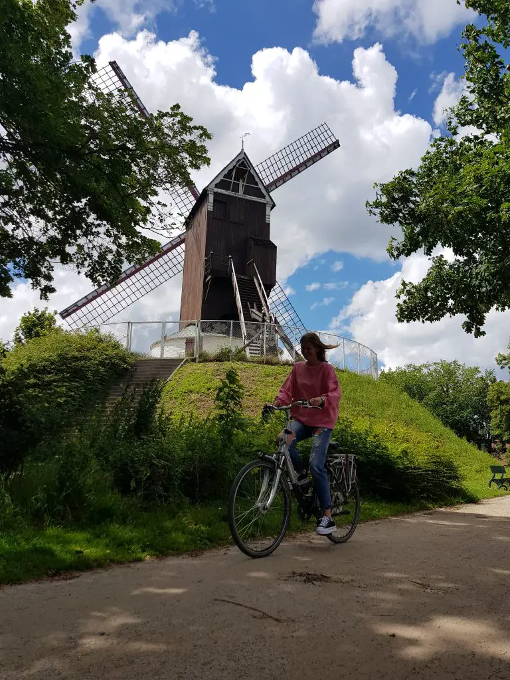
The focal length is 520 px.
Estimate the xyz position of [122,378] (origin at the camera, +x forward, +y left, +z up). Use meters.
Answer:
(21.70, 5.53, -1.62)

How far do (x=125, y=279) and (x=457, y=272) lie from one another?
22.1 meters

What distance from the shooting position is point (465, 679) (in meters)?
2.26

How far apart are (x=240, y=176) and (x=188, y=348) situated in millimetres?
11531

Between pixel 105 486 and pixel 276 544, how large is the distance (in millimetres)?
2197

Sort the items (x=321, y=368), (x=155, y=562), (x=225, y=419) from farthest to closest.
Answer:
(x=225, y=419) > (x=321, y=368) > (x=155, y=562)

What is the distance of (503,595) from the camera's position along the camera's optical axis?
11.6 feet

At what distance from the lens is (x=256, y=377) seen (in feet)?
68.0

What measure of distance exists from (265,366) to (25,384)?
15.7 metres

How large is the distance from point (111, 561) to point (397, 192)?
608 inches

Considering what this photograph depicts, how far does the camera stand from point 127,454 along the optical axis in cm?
664

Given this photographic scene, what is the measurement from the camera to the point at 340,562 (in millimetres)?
4484

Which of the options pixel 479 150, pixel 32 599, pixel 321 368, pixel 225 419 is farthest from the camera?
pixel 479 150

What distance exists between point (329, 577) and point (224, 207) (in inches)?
1051

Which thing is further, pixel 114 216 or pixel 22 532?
pixel 114 216

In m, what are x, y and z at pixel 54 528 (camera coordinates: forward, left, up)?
(4.93, 1.90, -1.79)

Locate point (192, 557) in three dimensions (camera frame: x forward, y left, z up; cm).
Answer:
(471, 56, -197)

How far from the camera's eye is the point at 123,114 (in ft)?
38.4

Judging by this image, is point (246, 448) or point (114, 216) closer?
point (246, 448)

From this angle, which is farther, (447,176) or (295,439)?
(447,176)

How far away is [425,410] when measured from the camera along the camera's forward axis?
25156 millimetres

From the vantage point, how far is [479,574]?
13.6 ft

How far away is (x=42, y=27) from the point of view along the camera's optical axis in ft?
33.6
